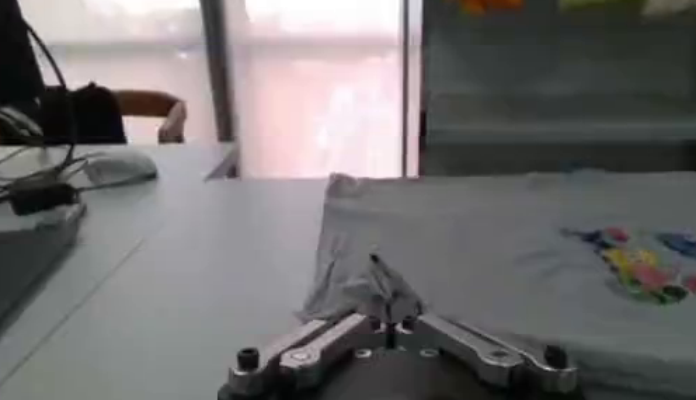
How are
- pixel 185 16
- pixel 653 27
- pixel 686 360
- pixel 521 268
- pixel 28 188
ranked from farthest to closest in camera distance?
pixel 185 16 > pixel 653 27 > pixel 28 188 > pixel 521 268 > pixel 686 360

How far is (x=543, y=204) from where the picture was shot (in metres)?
0.556

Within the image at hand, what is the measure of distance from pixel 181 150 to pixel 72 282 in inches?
16.54

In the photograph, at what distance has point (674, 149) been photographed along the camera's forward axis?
4.859ft

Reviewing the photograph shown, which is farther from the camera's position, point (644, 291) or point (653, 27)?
point (653, 27)

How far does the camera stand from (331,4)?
5.324 ft

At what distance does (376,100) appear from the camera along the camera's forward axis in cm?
172.8

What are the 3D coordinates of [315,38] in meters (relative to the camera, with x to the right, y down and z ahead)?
(-0.118, -0.585, 1.671)

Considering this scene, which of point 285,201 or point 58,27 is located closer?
point 285,201

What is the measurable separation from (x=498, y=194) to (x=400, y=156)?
1.215 m

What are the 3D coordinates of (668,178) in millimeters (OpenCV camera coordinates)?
(440, -29, 619)

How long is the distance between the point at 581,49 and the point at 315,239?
1304mm

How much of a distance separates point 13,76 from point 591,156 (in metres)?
1.553

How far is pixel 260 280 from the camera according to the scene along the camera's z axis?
42.3 cm

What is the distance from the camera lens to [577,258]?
434 millimetres

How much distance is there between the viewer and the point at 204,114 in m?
1.828

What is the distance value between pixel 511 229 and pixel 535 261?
2.71 inches

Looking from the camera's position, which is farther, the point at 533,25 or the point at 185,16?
the point at 185,16

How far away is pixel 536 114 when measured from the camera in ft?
4.085

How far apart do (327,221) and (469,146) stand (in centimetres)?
108.2

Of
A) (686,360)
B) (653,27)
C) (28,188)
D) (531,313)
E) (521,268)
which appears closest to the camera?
(686,360)

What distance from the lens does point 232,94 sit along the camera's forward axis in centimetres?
178.0

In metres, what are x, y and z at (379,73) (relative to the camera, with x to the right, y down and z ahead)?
(0.117, -0.463, 1.690)
